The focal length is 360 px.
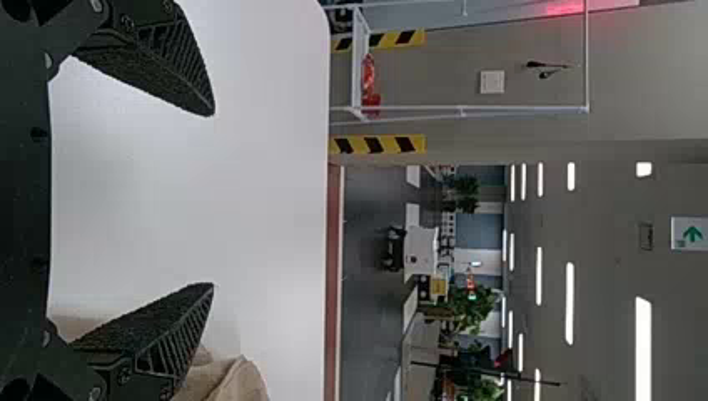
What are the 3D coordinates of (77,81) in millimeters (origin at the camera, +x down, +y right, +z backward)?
(-75, -176, -228)

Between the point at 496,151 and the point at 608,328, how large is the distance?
360.7cm

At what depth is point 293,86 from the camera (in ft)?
1.636

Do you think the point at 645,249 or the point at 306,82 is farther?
the point at 645,249

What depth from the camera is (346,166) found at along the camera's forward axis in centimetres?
326.9

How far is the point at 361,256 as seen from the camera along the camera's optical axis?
3863mm

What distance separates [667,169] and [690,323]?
126.4cm

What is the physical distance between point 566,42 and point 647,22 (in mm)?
362

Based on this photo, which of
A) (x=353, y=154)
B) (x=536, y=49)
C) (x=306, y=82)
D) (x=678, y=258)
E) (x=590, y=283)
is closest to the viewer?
(x=306, y=82)

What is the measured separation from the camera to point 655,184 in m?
3.277

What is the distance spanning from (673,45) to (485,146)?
98.4 cm

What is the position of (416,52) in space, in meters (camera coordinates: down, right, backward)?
(-0.861, 0.366, -2.121)

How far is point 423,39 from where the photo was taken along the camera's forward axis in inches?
83.28

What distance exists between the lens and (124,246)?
262mm

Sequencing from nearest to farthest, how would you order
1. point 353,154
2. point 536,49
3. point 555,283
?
point 536,49 < point 353,154 < point 555,283

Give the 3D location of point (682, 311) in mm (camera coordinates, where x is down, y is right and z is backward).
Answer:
(898, 2615, -2859)

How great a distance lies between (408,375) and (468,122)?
19.963 ft

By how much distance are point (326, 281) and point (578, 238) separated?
4.525 metres

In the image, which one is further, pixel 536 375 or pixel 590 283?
pixel 536 375

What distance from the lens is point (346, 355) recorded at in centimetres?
341.0

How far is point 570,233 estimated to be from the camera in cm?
598.8

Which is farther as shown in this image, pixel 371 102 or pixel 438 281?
pixel 438 281

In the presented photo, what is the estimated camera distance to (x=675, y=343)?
2932 mm
